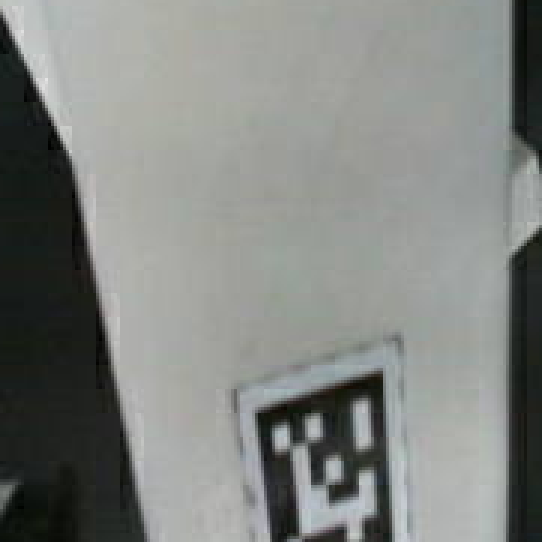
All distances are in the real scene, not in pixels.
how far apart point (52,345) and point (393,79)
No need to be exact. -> 0.23 m
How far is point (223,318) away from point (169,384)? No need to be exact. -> 0.01 m
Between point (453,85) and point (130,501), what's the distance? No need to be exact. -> 0.25 m
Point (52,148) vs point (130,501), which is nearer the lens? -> point (52,148)
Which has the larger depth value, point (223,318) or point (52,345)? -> point (52,345)
